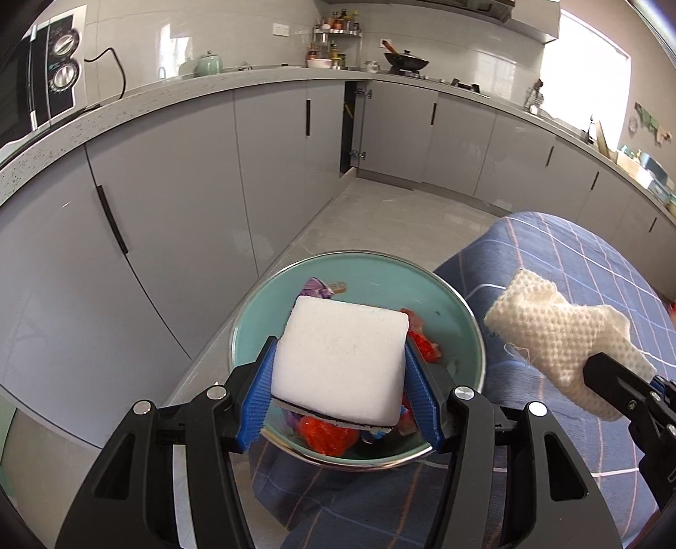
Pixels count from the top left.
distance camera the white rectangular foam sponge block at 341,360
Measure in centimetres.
Around 10.7 cm

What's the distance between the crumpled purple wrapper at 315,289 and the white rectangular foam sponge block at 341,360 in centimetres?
Around 18.3 cm

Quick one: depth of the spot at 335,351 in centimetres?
Around 11.0 cm

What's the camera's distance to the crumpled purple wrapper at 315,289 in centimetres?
Around 28.7 cm

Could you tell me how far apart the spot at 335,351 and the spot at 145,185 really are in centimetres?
Around 51.2 cm

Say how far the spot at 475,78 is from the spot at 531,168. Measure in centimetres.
Around 86.1 cm

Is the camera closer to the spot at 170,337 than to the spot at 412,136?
Yes

